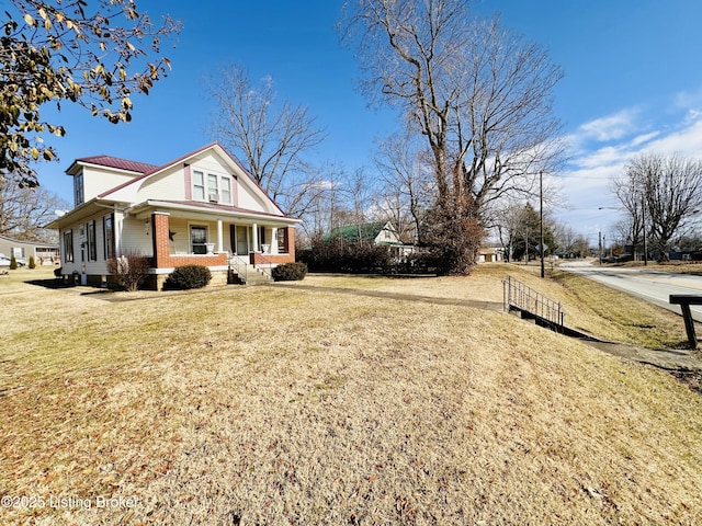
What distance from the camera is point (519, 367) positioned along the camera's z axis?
15.6 ft

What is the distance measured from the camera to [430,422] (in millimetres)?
3049

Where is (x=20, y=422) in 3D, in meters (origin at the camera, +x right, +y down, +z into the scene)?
(-3.11, 1.50, 2.84)

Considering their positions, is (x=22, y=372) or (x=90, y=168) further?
(x=90, y=168)

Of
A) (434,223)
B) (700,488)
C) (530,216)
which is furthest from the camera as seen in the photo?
(530,216)

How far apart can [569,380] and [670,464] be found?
5.29ft

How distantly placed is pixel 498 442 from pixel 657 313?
1123 cm

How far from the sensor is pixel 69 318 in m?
7.23

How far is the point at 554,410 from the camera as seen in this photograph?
145 inches

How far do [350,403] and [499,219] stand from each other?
28.2m

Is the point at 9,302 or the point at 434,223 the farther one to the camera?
the point at 434,223

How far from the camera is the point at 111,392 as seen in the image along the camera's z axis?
3373 millimetres

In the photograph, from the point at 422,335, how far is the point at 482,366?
4.20 feet

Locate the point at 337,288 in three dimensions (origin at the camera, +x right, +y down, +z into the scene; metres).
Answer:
(-0.57, 1.06, 12.44)

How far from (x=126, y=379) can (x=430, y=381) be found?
3.78 m

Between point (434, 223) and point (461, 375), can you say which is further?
point (434, 223)

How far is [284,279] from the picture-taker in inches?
642

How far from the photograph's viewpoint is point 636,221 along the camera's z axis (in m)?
41.8

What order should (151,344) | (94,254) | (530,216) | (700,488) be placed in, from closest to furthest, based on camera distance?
(700,488) < (151,344) < (94,254) < (530,216)

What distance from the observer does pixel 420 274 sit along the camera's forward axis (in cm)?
2181

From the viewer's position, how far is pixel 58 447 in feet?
8.19

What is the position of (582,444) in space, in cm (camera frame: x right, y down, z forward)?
(236, 185, 307)

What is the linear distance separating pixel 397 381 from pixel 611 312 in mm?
12002
